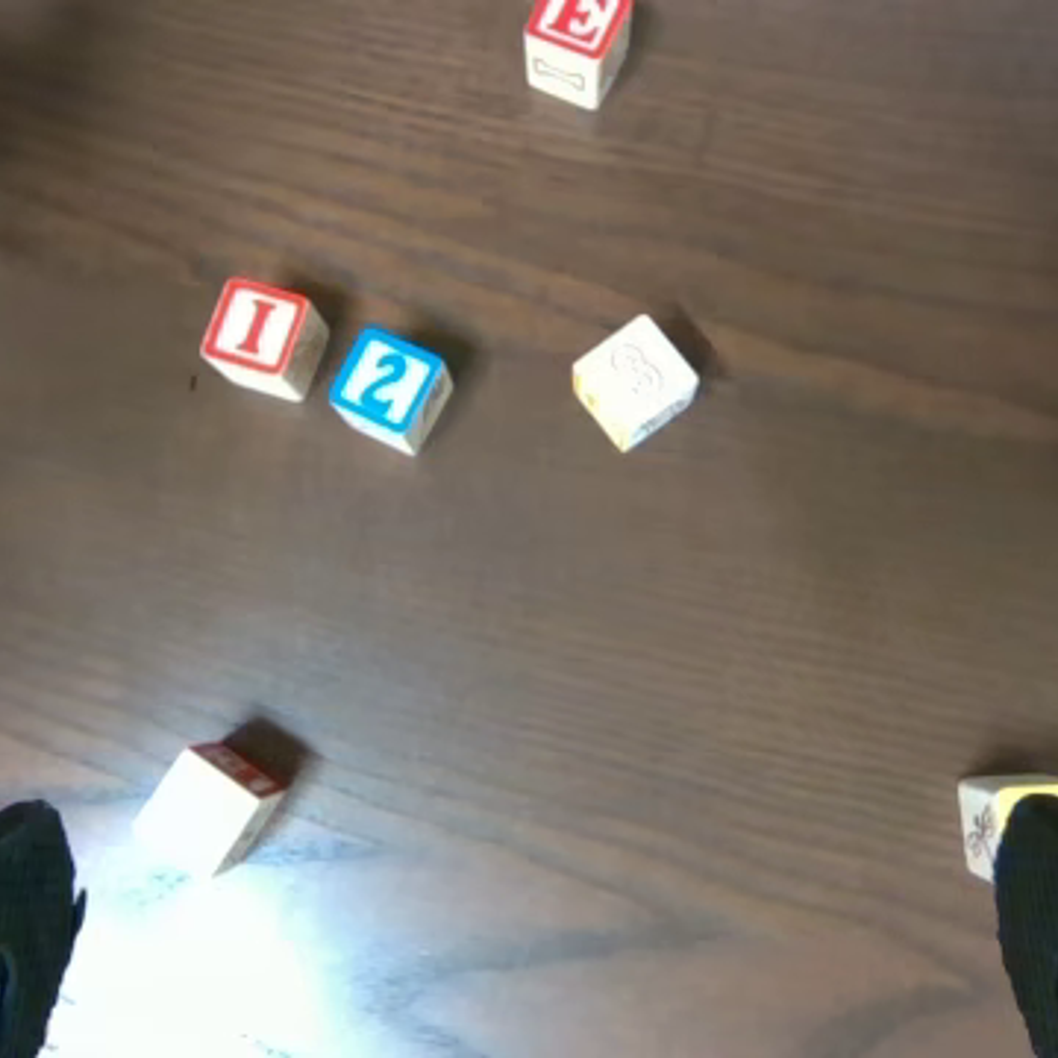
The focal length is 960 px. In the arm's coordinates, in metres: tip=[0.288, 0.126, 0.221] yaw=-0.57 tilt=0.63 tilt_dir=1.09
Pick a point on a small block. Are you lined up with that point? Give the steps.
Small block: pixel (983, 803)
Spot straight below the gripper: (564, 768)
Offset right in the image ≈ 0.129 m
Offset up in the image ≈ -0.009 m
Image right, in the arm's axes = (cos(yaw), sin(yaw)) = (cos(-0.57), sin(-0.57)) = (0.842, -0.540)
Image up, in the arm's axes = (-sin(yaw), cos(yaw)) = (0.540, 0.842)
Move = offset right × image right + offset up × image up = 0.129 × (0.842, -0.540) + (-0.009) × (0.540, 0.842) = (0.104, -0.077) m
Goal = tip + move = (0.288, 0.126) + (0.104, -0.077) = (0.392, 0.049) m
Distance to move = √(0.104² + (-0.077)²) = 0.129 m
Lined up (within 0.02 m)? 0.129 ≥ 0.02, so no
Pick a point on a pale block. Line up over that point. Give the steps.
Pale block: pixel (583, 72)
Spot straight below the gripper: (564, 768)
Offset right in the image ≈ 0.007 m
Offset up in the image ≈ 0.243 m
Image right, in the arm's axes = (cos(yaw), sin(yaw)) = (cos(-0.57), sin(-0.57)) = (0.842, -0.540)
Image up, in the arm's axes = (-sin(yaw), cos(yaw)) = (0.540, 0.842)
Move = offset right × image right + offset up × image up = 0.007 × (0.842, -0.540) + 0.243 × (0.540, 0.842) = (0.137, 0.201) m
Goal = tip + move = (0.288, 0.126) + (0.137, 0.201) = (0.425, 0.327) m
Distance to move = √(0.137² + 0.201²) = 0.243 m
Already lined up (within 0.02 m)? 0.243 ≥ 0.02, so no
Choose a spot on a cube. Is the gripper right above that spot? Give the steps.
Cube: pixel (636, 380)
Spot straight below the gripper: (564, 768)
Offset right in the image ≈ 0.024 m
Offset up in the image ≈ 0.124 m
Image right, in the arm's axes = (cos(yaw), sin(yaw)) = (cos(-0.57), sin(-0.57)) = (0.842, -0.540)
Image up, in the arm's axes = (-sin(yaw), cos(yaw)) = (0.540, 0.842)
Move = offset right × image right + offset up × image up = 0.024 × (0.842, -0.540) + 0.124 × (0.540, 0.842) = (0.087, 0.091) m
Goal = tip + move = (0.288, 0.126) + (0.087, 0.091) = (0.375, 0.217) m
Distance to move = √(0.087² + 0.091²) = 0.126 m
Lined up (within 0.02 m)? 0.126 ≥ 0.02, so no
